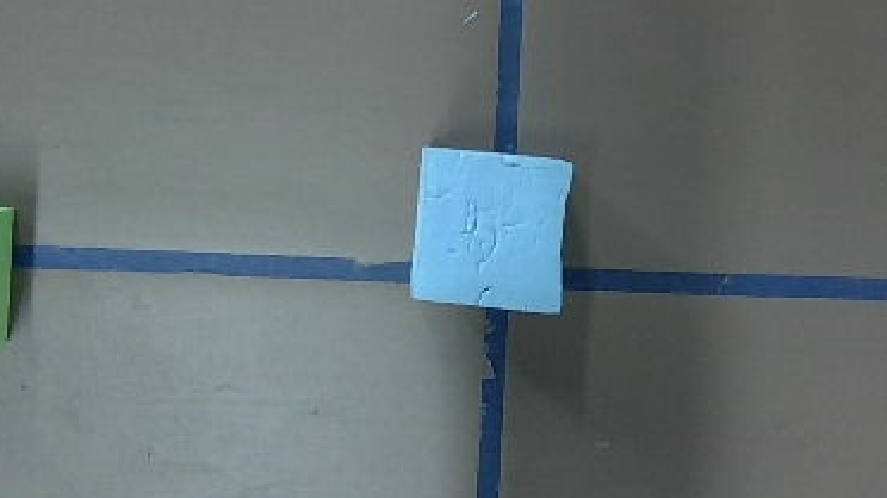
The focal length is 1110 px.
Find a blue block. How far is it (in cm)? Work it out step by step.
Location: (492, 208)
Opposite edges: (485, 305), (498, 155)
Size in pixels = sqrt((498 - 485)**2 + (305 - 155)**2) = 151 px
Real size ~ 5.8 cm
Distance from the camera = focal length * real size / size in pixels = 1110 * 5.8 / 151 = 42.6 cm
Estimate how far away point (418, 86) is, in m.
0.485
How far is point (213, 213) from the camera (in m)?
0.486
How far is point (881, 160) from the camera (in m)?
0.488
